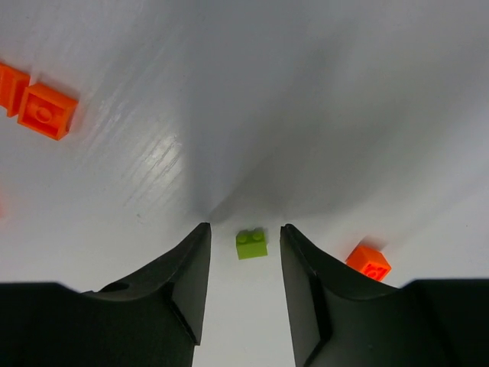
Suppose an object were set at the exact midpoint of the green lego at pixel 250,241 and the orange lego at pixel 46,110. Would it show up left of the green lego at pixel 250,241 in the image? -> yes
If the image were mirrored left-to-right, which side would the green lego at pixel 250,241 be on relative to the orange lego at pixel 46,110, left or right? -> left
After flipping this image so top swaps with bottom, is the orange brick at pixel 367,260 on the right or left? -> right
